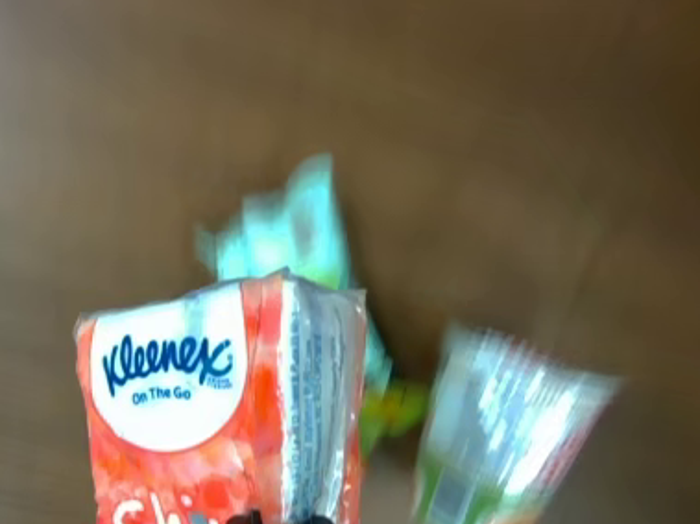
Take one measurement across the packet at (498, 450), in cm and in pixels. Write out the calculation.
True size ≈ 7.1 cm
Edge pixels: (427, 422), (561, 475)
Size in the image = √((561 − 427)² + (475 − 422)²) = 144 px
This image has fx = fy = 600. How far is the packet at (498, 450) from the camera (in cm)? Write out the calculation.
Depth = focal length × true size / size in the image = 600 × 7.1 / 144 = 29.6 cm
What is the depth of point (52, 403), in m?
0.353
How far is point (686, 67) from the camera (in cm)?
37.1
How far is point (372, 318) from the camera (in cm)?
36.7
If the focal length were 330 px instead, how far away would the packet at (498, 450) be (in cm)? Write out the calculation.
Depth = focal length × true size / size in the image = 330 × 7.1 / 144 = 16.3 cm
